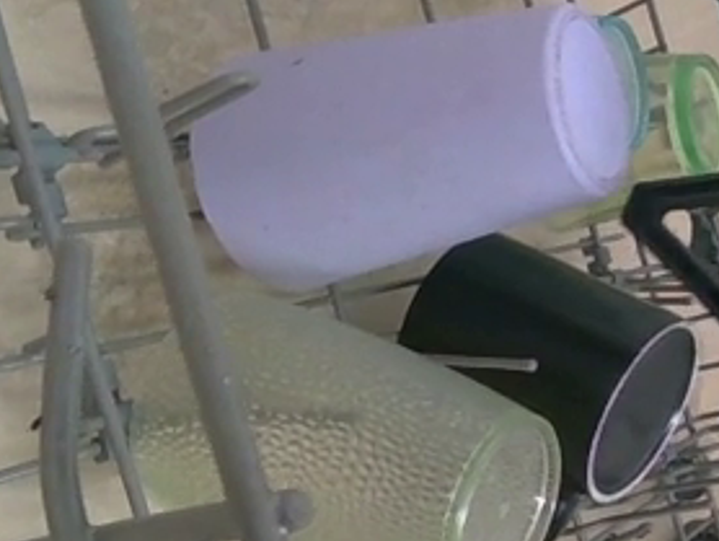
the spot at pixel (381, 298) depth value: 450mm
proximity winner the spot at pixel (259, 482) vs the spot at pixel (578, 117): the spot at pixel (259, 482)
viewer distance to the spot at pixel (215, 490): 309mm
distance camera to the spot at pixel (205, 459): 308mm
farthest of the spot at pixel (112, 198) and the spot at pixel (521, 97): the spot at pixel (112, 198)
